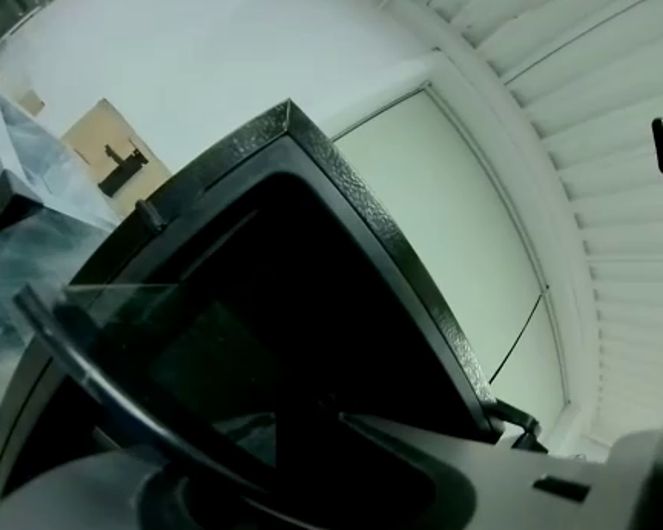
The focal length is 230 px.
Prompt: how far between the spot at 387,189 and the spot at 257,137
A. 49.9 centimeters
B. 109.5 centimeters
Response: B

Prompt: What's the spatial distance between the spot at 415,191 and the spot at 393,183?
A. 13.0 centimeters
B. 42.7 centimeters
C. 23.6 centimeters
D. 7.2 centimeters
Response: A

Prompt: From where this photo was taken, how far away is the spot at 387,189?
A. 113.0 centimeters
B. 202.9 centimeters
Response: A

Prompt: camera to the spot at 402,288 distance pls
A. 3.1 centimeters
B. 15.0 centimeters
C. 5.2 centimeters
D. 8.9 centimeters
Response: B

Prompt: what is distance of the spot at 439,169 to the camera
A. 126.6 centimeters
B. 209.4 centimeters
C. 573.3 centimeters
D. 346.5 centimeters
Response: A

